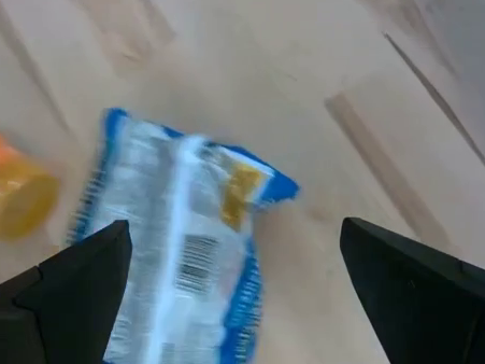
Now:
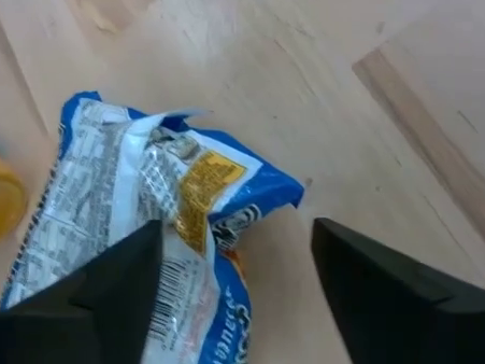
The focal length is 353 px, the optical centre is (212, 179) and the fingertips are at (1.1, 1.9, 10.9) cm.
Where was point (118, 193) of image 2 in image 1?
[176, 191]
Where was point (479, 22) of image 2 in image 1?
[404, 85]
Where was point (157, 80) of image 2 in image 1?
[176, 101]
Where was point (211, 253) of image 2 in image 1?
[246, 230]
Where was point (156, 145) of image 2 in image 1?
[204, 158]
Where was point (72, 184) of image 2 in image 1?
[127, 185]
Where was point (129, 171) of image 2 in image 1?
[186, 177]
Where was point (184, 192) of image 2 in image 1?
[229, 190]
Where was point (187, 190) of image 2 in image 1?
[231, 188]
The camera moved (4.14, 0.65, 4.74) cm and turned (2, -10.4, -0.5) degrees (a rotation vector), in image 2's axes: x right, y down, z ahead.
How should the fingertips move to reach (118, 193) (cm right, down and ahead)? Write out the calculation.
In image 1: (176, 191)
Lens distortion: small
Corrected for the turn = (176, 191) rotated by (-2, 10.4, 0.5) degrees = (240, 203)
Shift in x = 240 - 118 = 122 px
Pixels from centre = 240 - 212 = 28 px
Depth = (focal length × move right - pixels from centre × move ahead) / shift = (353 × 4.14 - 28 × 4.74) / 122 = (1461.42 - 132.72) / 122 = 1328.7 / 122 = 10.9 cm
Right of the camera = (x - centre x) × depth / focal length = (118 - 212) × 10.9 / 353 = -2.9 cm
Down from the camera = (y - centre y) × depth / focal length = (193 - 179) × 10.9 / 353 = 0.4 cm
Offset = (right, down, depth) - fingertips = (-2.9, 0.4, 10.9) - (1.1, 1.9, 10.9) = (-4.0, -1.5, 0.0) cm
Would the fingertips close on that exact spot? maybe
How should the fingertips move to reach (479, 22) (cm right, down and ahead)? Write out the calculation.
In image 1: (404, 85)
Lens distortion: small
Corrected for the turn = (404, 85) rotated by (-2, 10.4, 0.5) degrees = (496, 89)
Shift in y = 89 - 22 = 67 px
Pixels from centre = 89 - 179 = -90 px
Depth = (focal length × move down - pixels from centre × move ahead) / shift = (353 × 0.65 - (-90) × 4.74) / 67 = (229.45 - (-426.6)) / 67 = 656.05 / 67 = 9.8 cm
Right of the camera = (x - centre x) × depth / focal length = (479 - 212) × 9.8 / 353 = 7.4 cm
Down from the camera = (y - centre y) × depth / focal length = (22 - 179) × 9.8 / 353 = -4.4 cm
Offset = (right, down, depth) - fingertips = (7.4, -4.4, 9.8) - (1.1, 1.9, 10.9) = (6.3, -6.3, -1.1) cm
Would the fingertips close on that exact spot? no
